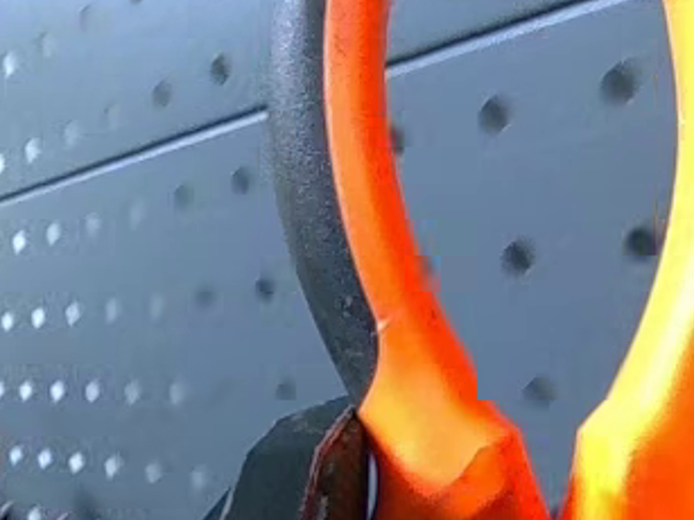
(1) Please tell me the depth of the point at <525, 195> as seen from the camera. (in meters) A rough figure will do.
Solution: Approximately 0.15 m.
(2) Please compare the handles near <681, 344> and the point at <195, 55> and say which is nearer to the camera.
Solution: The handles near <681, 344>, by the look of it.
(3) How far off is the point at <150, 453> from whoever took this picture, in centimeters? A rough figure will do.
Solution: Around 26 cm.
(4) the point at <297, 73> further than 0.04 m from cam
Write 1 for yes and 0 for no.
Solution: 1
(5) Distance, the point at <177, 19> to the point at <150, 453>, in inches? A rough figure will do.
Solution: I get 5 in.
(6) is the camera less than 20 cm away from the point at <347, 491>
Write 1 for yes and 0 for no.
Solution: 1
